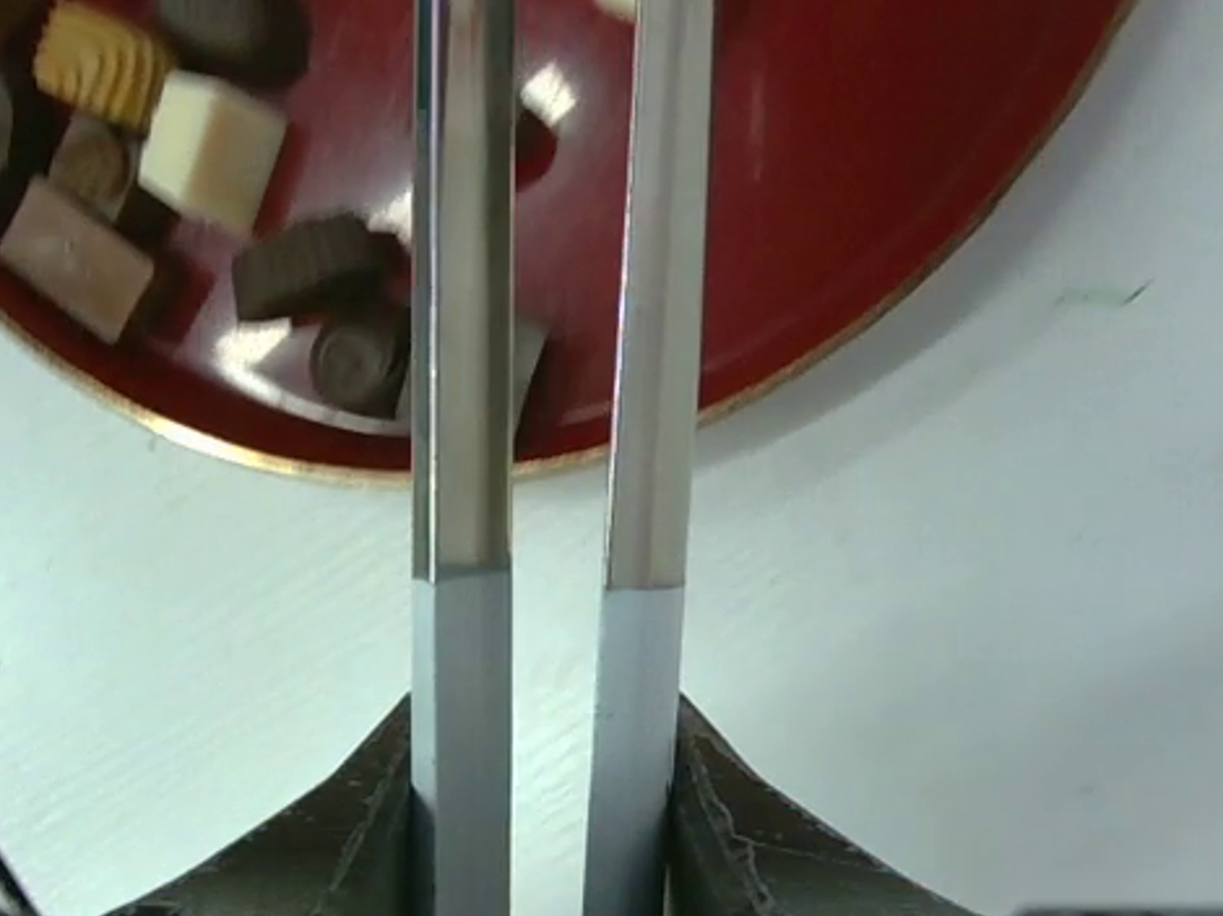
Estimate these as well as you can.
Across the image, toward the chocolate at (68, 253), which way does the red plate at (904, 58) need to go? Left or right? left
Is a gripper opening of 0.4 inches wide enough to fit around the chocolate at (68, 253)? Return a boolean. false
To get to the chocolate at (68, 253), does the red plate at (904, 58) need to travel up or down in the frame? down
